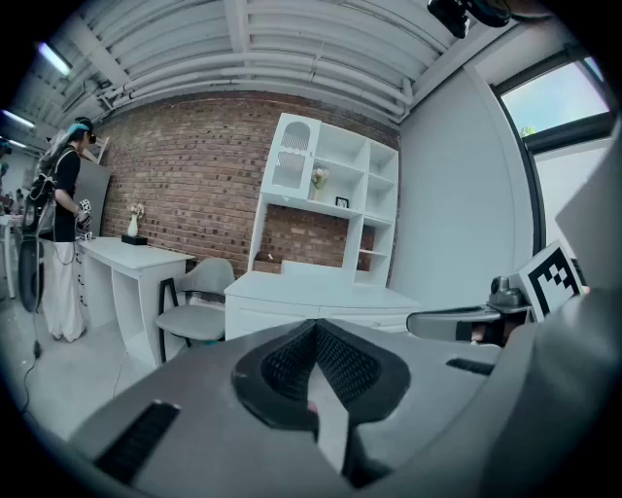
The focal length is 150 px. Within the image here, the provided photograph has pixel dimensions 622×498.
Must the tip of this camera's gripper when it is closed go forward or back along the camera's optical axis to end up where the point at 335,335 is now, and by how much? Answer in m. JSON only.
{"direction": "back", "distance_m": 0.027}

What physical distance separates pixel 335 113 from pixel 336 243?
1443 millimetres

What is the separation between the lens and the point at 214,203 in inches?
42.85

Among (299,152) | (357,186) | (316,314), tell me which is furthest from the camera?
(357,186)

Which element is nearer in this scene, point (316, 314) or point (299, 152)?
point (316, 314)

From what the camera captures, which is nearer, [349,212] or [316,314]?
[316,314]

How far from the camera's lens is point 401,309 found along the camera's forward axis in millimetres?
684

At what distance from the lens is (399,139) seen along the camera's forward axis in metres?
1.440

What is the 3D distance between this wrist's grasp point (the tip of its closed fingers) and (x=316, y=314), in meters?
0.538

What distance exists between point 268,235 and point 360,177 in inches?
34.53

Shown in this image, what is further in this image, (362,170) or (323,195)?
(323,195)

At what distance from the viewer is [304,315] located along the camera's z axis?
58.7cm

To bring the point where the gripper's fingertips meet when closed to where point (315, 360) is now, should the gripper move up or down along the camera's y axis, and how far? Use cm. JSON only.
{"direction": "down", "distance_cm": 3.3}

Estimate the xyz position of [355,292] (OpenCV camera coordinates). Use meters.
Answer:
(0.251, 0.261, 0.829)

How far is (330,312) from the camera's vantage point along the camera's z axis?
60.5 cm

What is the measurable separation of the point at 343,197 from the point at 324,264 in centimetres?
60.4

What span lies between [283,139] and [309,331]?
44.56 inches

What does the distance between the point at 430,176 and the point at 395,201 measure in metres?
0.553

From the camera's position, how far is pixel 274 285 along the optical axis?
72.0cm

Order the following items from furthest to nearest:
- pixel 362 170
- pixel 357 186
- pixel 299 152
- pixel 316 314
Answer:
pixel 357 186 → pixel 362 170 → pixel 299 152 → pixel 316 314

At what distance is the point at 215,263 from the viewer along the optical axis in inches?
39.38

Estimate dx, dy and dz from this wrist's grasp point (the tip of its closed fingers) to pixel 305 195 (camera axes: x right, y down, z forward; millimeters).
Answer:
(-53, -386, 795)

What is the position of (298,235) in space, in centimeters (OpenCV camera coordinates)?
(-11.7, -10.4, 123.4)

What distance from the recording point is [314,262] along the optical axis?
49.97 inches

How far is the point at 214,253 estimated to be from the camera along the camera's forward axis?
3.621ft

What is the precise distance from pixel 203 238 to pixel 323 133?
1329 mm

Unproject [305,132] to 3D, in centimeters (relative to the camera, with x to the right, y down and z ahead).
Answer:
(-5.0, -82.4, 89.1)
